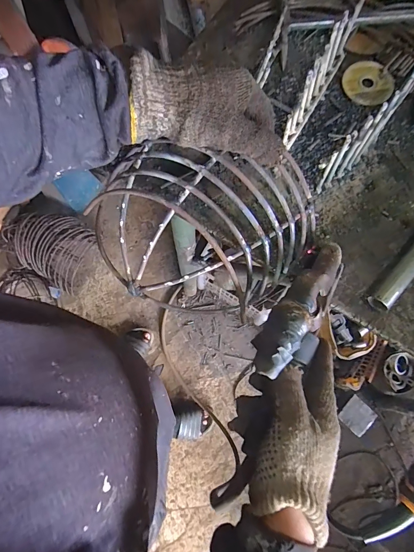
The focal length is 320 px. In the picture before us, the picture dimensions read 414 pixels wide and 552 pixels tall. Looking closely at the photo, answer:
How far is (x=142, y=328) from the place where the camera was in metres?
1.256

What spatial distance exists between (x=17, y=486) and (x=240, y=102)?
0.328 meters

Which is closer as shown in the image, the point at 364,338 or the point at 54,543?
the point at 54,543

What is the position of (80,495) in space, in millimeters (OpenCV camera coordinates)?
(-84, 147, 217)

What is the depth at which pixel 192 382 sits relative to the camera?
120.9cm

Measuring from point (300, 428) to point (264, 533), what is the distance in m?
0.081

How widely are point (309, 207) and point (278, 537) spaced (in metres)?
0.293

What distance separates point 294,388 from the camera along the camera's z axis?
0.288 m

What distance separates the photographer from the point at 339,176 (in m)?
0.424

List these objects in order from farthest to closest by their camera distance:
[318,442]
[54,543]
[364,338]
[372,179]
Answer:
1. [364,338]
2. [372,179]
3. [318,442]
4. [54,543]

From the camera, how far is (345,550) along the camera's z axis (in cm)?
106.8

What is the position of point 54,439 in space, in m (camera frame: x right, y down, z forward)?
(-0.102, 0.108, 0.215)

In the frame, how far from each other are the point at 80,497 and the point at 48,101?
0.279m

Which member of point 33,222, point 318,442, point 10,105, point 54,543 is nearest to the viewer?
point 54,543

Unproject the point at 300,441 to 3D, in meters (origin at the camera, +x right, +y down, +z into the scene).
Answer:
(0.074, 0.131, 0.257)

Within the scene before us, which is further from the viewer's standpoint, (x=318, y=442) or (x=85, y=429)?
(x=318, y=442)

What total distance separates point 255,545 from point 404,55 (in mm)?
589

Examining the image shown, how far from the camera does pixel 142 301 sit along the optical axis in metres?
1.279

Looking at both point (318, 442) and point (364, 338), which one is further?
point (364, 338)

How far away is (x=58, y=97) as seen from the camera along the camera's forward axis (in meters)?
0.242

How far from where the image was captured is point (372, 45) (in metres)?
0.472

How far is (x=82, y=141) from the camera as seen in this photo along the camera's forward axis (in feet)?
0.918

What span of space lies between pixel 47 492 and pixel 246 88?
0.342m
